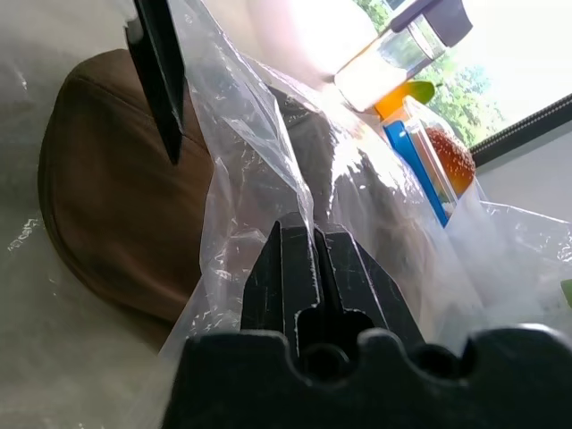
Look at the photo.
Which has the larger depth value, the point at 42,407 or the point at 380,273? The point at 42,407.
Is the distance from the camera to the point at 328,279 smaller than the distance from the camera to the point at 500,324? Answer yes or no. Yes.
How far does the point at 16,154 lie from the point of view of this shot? 13.3 centimetres.
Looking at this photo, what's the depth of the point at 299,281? 6.9 centimetres.
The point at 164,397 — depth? 11.6 centimetres.
